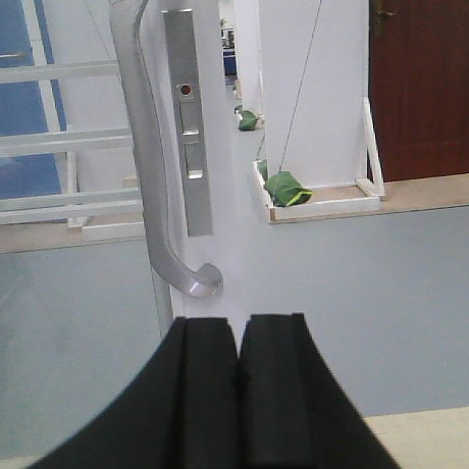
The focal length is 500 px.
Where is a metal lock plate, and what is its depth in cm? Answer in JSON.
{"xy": [188, 112], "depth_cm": 49.0}
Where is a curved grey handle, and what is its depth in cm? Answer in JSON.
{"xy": [149, 153], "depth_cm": 44.6}
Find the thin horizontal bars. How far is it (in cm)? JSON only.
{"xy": [19, 143], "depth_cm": 50.4}
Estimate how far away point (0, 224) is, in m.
0.53
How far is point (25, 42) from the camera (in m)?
0.47
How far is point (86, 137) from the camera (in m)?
0.50
